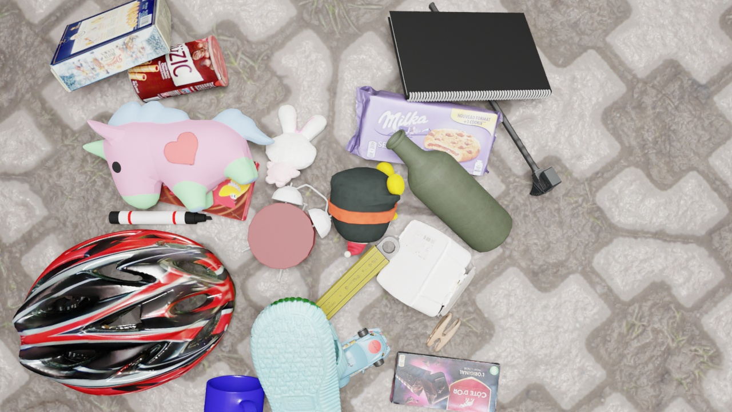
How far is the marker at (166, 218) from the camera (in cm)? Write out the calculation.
Edge pixels: (108, 217), (212, 217)
Actual size across the line of sight ≈ 15.0 cm
Apparent size = 212 − 108 = 104 px
Focal length ≈ 520 px
Depth = focal length × actual size ÷ apparent size = 520 × 15.0 ÷ 104 = 75.0 cm
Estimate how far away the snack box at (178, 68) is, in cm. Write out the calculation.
Edge pixels: (131, 84), (224, 59)
Actual size across the line of sight ≈ 13.6 cm
Apparent size = √((224 − 131)² + (84 − 59)²) = 96 px
Depth = focal length × actual size ÷ apparent size = 520 × 13.6 ÷ 96 = 73.7 cm
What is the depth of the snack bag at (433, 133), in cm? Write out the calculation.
Edge pixels: (357, 120), (492, 147)
Actual size across the line of sight ≈ 19.4 cm
Apparent size = √((492 − 357)² + (147 − 120)²) = 138 px
Depth = focal length × actual size ÷ apparent size = 520 × 19.4 ÷ 138 = 73.1 cm
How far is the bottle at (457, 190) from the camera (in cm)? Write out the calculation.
Edge pixels: (391, 135), (503, 242)
Actual size across the line of sight ≈ 20.8 cm
Apparent size = √((503 − 391)² + (242 − 135)²) = 155 px
Depth = focal length × actual size ÷ apparent size = 520 × 20.8 ÷ 155 = 69.8 cm
